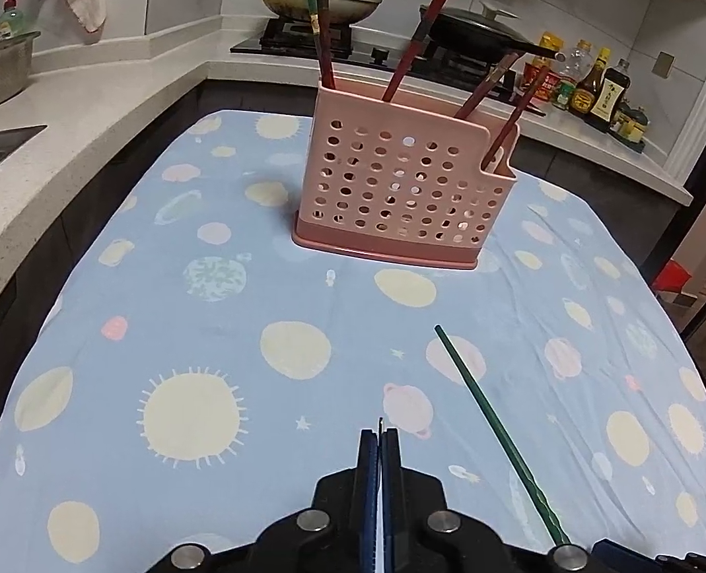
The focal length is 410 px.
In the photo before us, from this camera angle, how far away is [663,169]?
0.97 metres

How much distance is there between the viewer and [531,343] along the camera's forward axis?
0.33 meters

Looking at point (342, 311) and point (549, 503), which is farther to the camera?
point (342, 311)

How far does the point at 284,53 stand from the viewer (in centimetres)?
77.9

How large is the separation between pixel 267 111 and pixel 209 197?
18.39 inches

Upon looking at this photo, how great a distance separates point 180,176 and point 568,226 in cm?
52.8

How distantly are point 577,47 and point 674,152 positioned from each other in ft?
1.62

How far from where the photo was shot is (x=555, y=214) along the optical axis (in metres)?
0.56

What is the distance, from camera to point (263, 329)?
0.28 meters

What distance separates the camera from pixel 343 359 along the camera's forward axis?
0.909ft

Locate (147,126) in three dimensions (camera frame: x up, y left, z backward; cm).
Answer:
(23.1, 28.8, -48.9)

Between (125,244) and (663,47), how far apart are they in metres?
1.63

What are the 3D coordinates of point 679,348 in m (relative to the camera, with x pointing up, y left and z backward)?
(-0.065, -0.412, -0.389)

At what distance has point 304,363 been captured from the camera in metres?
0.27

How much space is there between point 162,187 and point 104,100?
0.738 ft

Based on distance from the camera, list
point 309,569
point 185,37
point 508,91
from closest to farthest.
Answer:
point 309,569, point 185,37, point 508,91

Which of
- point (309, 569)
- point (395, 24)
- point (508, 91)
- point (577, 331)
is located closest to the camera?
point (309, 569)

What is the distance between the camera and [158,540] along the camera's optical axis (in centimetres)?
16.1

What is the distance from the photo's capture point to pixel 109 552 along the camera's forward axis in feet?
0.48

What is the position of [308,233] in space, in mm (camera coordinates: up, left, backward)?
(48, 40, -363)

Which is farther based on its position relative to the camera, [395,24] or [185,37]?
[395,24]

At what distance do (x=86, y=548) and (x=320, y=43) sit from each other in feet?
1.22

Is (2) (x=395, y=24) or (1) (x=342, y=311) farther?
(2) (x=395, y=24)
